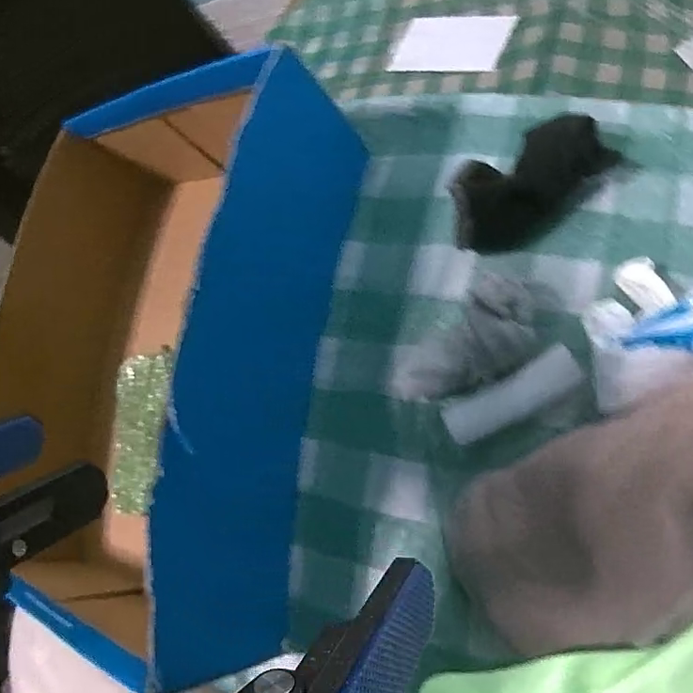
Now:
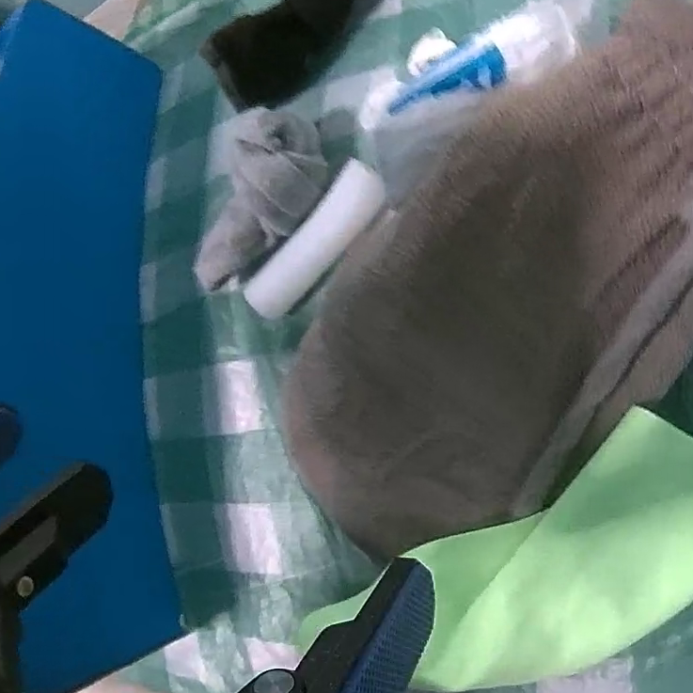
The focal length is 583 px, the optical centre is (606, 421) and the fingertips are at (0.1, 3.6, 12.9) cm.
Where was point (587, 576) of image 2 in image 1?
out of view
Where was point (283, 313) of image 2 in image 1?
[468, 442]
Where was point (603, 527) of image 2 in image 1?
[691, 665]
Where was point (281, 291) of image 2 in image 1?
[474, 426]
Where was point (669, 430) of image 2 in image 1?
out of view
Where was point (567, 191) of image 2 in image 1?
out of view
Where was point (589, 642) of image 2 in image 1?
out of view
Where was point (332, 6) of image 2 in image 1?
[561, 188]
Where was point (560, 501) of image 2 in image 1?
[669, 644]
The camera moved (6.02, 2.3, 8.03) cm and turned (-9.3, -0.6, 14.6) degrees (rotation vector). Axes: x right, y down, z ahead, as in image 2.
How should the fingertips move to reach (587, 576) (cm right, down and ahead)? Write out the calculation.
Same point in image 1: out of view, so can't triangulate
Depth ≈ 16.0 cm
Right of the camera ≈ -0.6 cm
Down from the camera ≈ 4.4 cm
From the fingertips = (right, down, depth) - fingertips = (-0.6, 4.4, 16.0) - (0.1, 3.6, 12.9) = (-0.7, 0.8, 3.1) cm
Between the fingers? no
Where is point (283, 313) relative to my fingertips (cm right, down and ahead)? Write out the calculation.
Same point in image 1: (468, 442)
Lens distortion: too large to triangulate
Depth ≈ 20.3 cm
Right of the camera ≈ -12.9 cm
Down from the camera ≈ -4.3 cm
From the fingertips = (right, down, depth) - fingertips = (-12.9, -4.3, 20.3) - (0.1, 3.6, 12.9) = (-13.0, -7.9, 7.4) cm
Between the fingers? no
